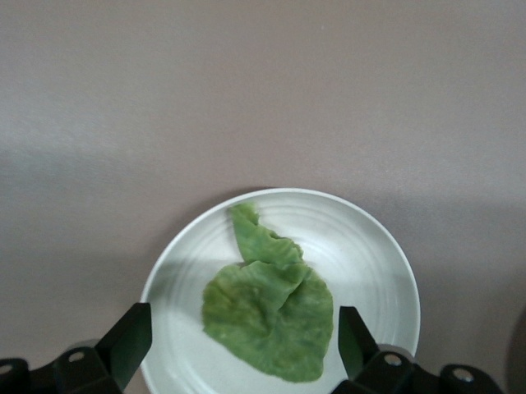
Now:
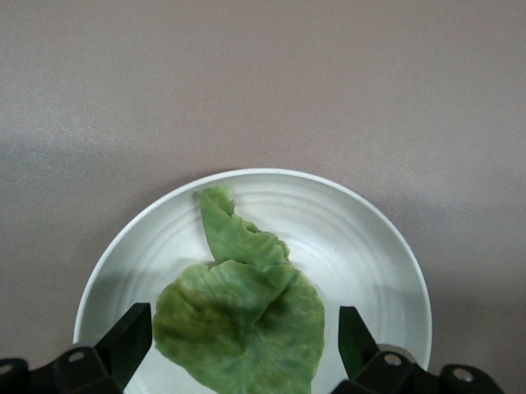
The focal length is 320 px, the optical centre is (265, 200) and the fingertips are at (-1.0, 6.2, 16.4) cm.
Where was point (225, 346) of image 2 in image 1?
[255, 329]
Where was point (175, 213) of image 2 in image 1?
[212, 224]
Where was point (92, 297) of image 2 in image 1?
[151, 292]
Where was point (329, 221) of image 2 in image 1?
[335, 227]
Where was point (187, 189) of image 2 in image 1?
[222, 207]
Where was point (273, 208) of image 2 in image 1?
[289, 218]
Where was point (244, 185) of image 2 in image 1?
[266, 200]
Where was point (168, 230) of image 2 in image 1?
[205, 238]
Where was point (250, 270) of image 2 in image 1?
[272, 269]
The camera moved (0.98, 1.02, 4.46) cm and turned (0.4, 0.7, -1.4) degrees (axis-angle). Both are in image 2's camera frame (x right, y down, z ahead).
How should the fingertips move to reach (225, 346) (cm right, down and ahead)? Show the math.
In image 1: (255, 329)
Lens distortion: small
Without the rotation = (255, 329) rotated by (-0.4, -0.7, 1.4) degrees = (248, 331)
Disparity in x = 248 - 225 = 23 px
Pixels from centre = 248 - 265 = -17 px
Depth = (focal length * move right - pixels from centre * move ahead) / disparity = (320 * 0.98 - (-17) * 4.46) / 23 = (313.6 - (-75.82)) / 23 = 389.42 / 23 = 16.9 cm
Right of the camera = (x - centre x) * depth / focal length = (225 - 265) * 16.9 / 320 = -2.1 cm
Down from the camera = (y - centre y) * depth / focal length = (346 - 200) * 16.9 / 320 = 7.7 cm
From the fingertips = (right, down, depth) - fingertips = (-2.1, 7.7, 16.9) - (-1.0, 6.2, 16.4) = (-1.1, 1.5, 0.5) cm
Would the fingertips close on that exact spot? maybe
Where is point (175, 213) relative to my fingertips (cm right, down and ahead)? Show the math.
In image 1: (212, 224)
Lens distortion: small
Without the rotation = (212, 224) rotated by (-0.4, -0.7, 1.4) degrees = (207, 225)
Disparity in x = 207 - 175 = 32 px
Pixels from centre = 207 - 265 = -58 px
Depth = (focal length * move right - pixels from centre * move ahead) / disparity = (320 * 0.98 - (-58) * 4.46) / 32 = (313.6 - (-258.68)) / 32 = 572.28 / 32 = 17.9 cm
Right of the camera = (x - centre x) * depth / focal length = (175 - 265) * 17.9 / 320 = -5.0 cm
Down from the camera = (y - centre y) * depth / focal length = (213 - 200) * 17.9 / 320 = 0.7 cm
From the fingertips = (right, down, depth) - fingertips = (-5.0, 0.7, 17.9) - (-1.0, 6.2, 16.4) = (-4.0, -5.5, 1.5) cm
Would the fingertips close on that exact spot? no
